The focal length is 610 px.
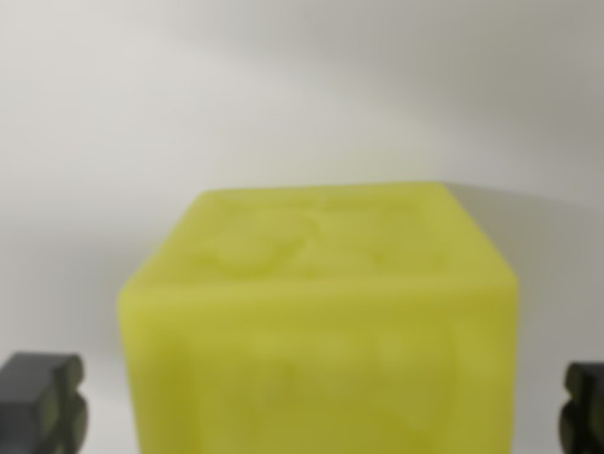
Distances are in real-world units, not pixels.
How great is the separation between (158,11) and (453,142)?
6.5 cm

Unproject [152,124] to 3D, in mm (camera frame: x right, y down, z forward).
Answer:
(-31, -21, 128)

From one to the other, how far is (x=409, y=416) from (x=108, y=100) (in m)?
0.086

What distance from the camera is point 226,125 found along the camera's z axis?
0.128 meters

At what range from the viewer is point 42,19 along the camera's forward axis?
0.123 metres

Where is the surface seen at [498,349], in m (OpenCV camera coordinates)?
(0.028, 0.018, 0.087)

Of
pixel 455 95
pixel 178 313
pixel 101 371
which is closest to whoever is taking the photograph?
pixel 178 313

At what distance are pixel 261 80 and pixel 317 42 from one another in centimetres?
1.4

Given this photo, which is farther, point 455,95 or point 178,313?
point 455,95

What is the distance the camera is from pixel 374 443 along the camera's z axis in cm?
9.2

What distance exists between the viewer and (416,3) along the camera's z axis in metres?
0.119

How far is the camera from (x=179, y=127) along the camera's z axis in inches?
5.05

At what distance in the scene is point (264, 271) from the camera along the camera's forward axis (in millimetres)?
93

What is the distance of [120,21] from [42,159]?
0.034 m

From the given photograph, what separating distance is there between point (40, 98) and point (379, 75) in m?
0.070

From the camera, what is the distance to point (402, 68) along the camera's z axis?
0.403 ft

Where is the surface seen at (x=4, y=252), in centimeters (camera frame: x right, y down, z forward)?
(-6.5, 0.5, 13.8)

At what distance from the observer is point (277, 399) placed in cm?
9.0

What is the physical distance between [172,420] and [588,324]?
97 mm

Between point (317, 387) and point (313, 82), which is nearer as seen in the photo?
point (317, 387)

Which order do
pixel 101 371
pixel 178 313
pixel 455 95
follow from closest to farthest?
pixel 178 313, pixel 455 95, pixel 101 371

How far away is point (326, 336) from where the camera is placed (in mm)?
88

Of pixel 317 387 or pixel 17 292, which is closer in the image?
pixel 317 387
